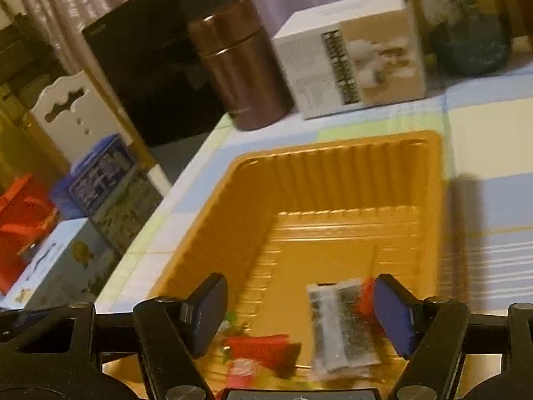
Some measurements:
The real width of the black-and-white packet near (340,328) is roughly 4 centimetres.
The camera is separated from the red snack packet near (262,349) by 26 centimetres.
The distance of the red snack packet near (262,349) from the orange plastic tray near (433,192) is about 17 centimetres.
